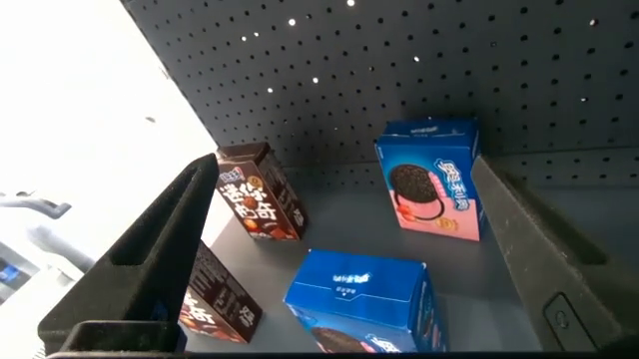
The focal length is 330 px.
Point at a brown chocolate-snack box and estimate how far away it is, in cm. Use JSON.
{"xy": [254, 187], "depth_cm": 43.5}
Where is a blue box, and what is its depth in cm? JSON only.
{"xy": [360, 298], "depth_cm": 22.1}
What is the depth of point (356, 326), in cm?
22.1
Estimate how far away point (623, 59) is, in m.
0.289
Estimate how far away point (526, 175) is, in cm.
40.0
